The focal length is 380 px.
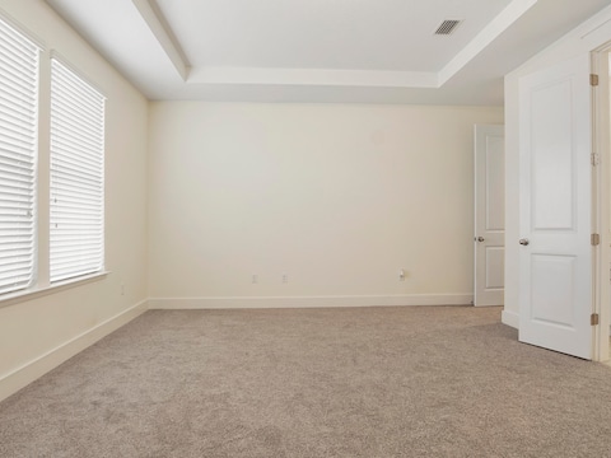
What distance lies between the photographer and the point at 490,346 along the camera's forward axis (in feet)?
11.1

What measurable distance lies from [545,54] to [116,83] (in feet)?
14.3

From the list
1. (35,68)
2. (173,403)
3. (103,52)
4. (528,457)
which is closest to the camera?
(528,457)

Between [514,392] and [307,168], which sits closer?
[514,392]

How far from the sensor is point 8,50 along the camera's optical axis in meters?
2.59

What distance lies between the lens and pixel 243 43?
3915mm

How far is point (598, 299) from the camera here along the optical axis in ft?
9.64

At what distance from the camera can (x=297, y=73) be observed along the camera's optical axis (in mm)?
4517

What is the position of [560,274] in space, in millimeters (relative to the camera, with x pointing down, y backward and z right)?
(381, -3140, 2158)

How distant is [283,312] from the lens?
4886 mm

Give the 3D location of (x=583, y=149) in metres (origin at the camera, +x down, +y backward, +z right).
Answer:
(-0.64, -2.99, 2.24)

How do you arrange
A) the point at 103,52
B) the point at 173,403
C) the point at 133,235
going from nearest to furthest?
the point at 173,403, the point at 103,52, the point at 133,235

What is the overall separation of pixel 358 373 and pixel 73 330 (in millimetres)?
2415

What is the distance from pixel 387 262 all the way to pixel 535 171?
2328mm

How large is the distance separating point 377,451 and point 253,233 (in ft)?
12.1

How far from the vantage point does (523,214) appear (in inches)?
138

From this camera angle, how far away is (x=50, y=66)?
119 inches

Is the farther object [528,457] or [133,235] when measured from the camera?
[133,235]

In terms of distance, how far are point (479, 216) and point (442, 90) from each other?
1732mm

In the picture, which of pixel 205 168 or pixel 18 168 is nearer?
pixel 18 168

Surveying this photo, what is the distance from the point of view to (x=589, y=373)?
2.71 meters

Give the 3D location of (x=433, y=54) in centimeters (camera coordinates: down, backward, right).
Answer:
(-190, -410, 139)

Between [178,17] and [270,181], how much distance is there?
226 centimetres
